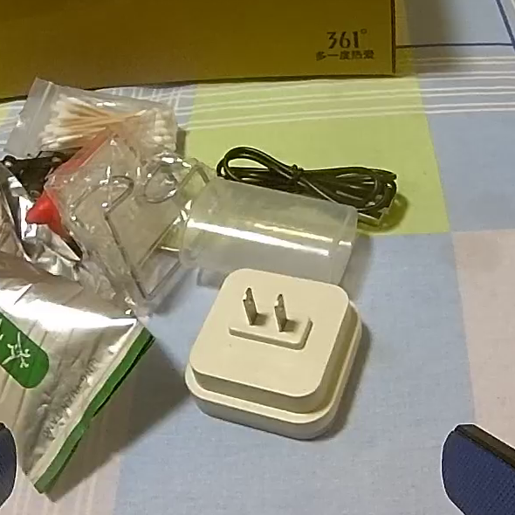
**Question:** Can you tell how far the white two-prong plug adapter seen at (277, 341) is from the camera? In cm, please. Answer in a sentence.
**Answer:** Measured from the camera, the white two-prong plug adapter seen at (277, 341) is 25.5 centimetres away.

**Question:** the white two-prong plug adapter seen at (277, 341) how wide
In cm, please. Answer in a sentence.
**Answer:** The breadth of the white two-prong plug adapter seen at (277, 341) is about 6.3 centimetres.

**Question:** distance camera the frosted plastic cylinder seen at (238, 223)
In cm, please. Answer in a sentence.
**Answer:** In this image, the depth of the frosted plastic cylinder seen at (238, 223) is roughly 30.2 centimetres.

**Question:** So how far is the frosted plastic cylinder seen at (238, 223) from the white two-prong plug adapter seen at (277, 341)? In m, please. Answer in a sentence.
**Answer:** The white two-prong plug adapter seen at (277, 341) lies at a distance from the frosted plastic cylinder seen at (238, 223) of about 0.070 metres.

